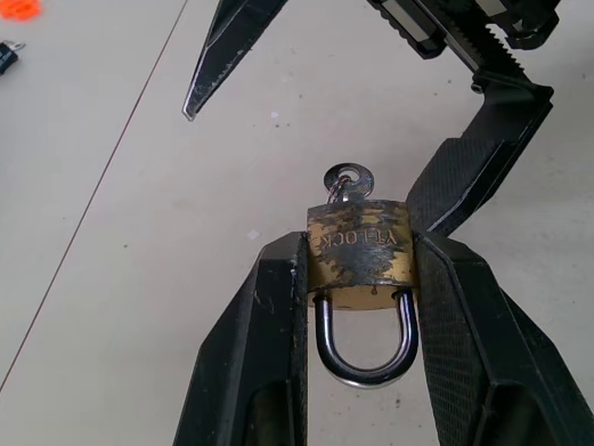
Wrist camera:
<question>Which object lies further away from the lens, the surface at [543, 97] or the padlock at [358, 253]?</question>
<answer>I'd go with the surface at [543, 97].</answer>
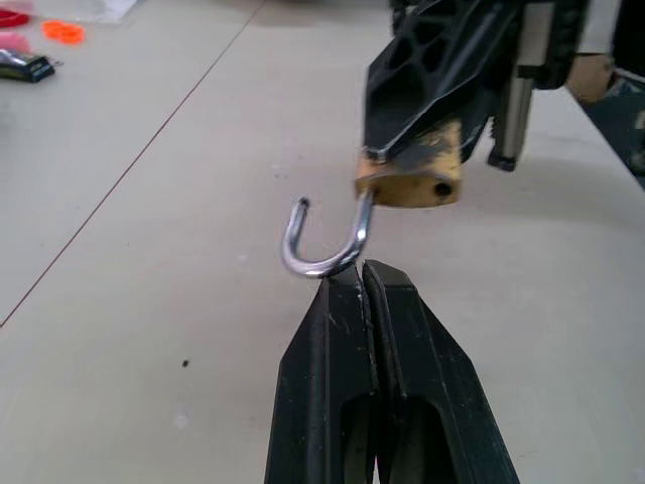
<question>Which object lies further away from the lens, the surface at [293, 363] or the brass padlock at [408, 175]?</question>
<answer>I'd go with the brass padlock at [408, 175].</answer>
